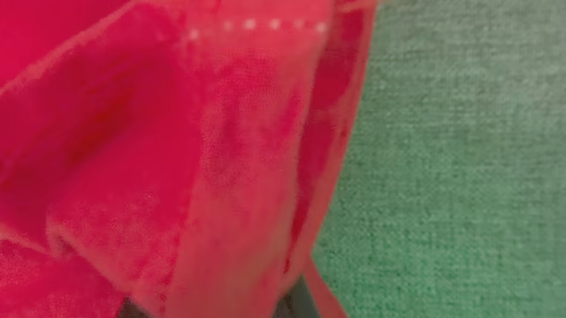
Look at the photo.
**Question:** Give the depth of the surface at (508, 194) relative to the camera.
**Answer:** about 9.4 centimeters

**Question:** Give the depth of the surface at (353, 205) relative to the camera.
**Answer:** about 9.6 centimeters

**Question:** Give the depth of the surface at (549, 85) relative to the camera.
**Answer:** about 8.8 centimeters

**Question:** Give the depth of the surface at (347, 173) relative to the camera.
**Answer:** about 9.4 centimeters

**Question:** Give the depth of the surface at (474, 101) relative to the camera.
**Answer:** about 8.9 centimeters

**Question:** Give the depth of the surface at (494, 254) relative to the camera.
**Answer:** about 9.8 centimeters

